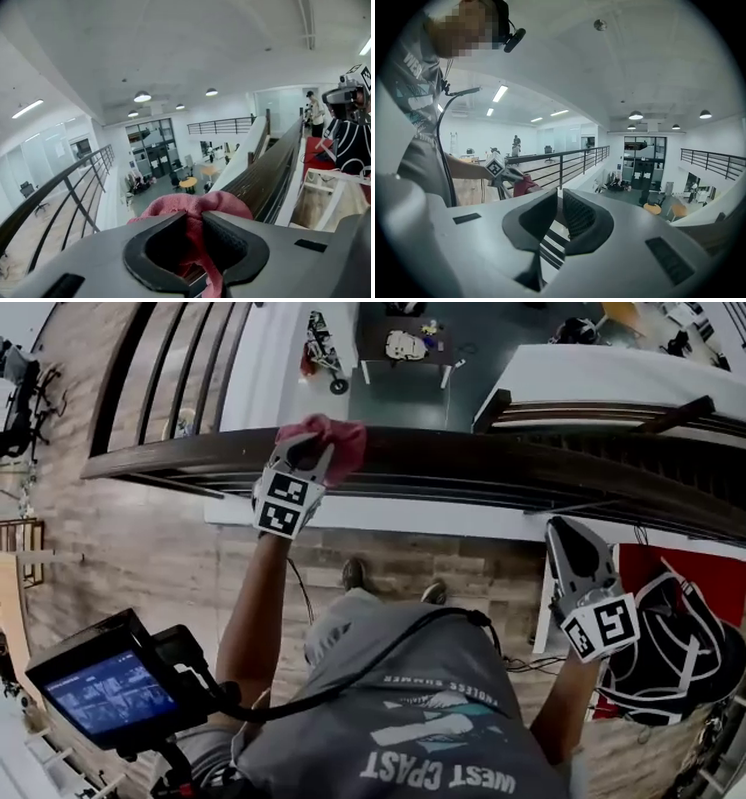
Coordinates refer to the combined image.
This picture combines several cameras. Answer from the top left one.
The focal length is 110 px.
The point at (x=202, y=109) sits 771.8 centimeters from the camera.
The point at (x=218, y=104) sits 648.6 centimeters from the camera.
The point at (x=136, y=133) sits 766.3 centimeters from the camera.
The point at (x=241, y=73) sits 402.0 centimeters from the camera.
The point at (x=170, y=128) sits 907.4 centimeters from the camera.
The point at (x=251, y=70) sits 356.9 centimeters from the camera.
